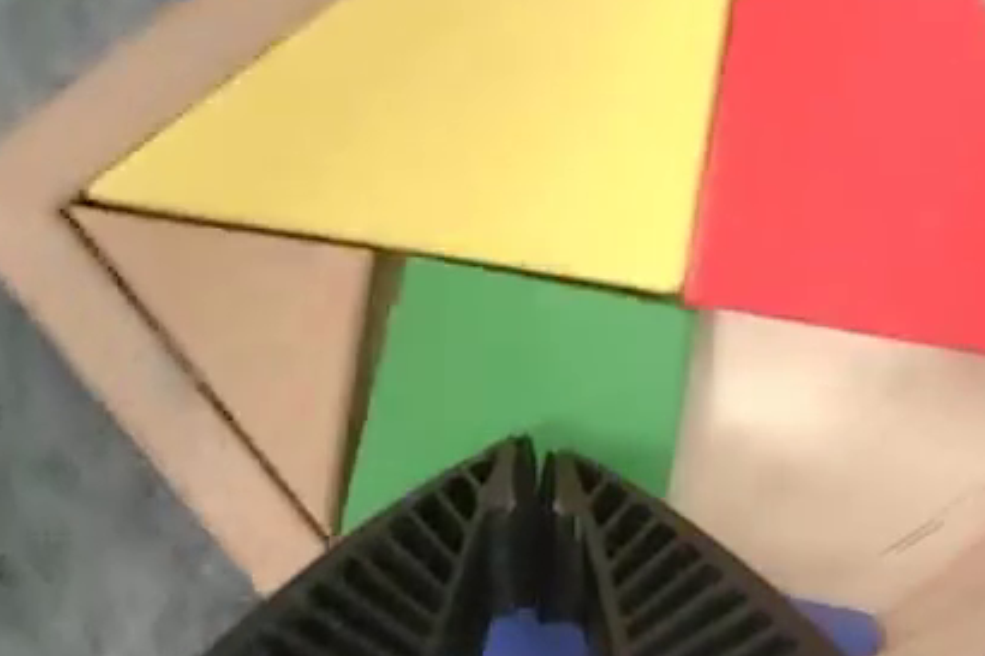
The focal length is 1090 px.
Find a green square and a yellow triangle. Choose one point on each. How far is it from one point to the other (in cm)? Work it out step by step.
Green square: at (493, 354), depth ≈ 13.1 cm
Yellow triangle: at (498, 102), depth ≈ 12.7 cm
Offset across the image ≈ 3.0 cm
Depth offset = 13.1 − 12.7 = 0.4 cm
Distance = √(offset across the image² + depth offset²) = √(3.0² + 0.4²) = 3.0 cm
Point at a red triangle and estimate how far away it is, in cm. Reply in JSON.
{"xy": [904, 191], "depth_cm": 13.2}
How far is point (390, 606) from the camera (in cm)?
10.2
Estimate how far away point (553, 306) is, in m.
0.13
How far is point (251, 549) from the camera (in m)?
0.13
